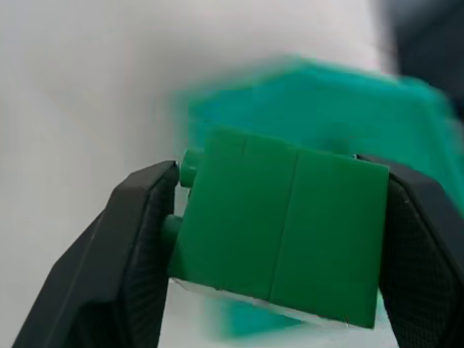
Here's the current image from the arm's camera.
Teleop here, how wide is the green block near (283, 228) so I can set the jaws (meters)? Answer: It's about 0.039 m across.
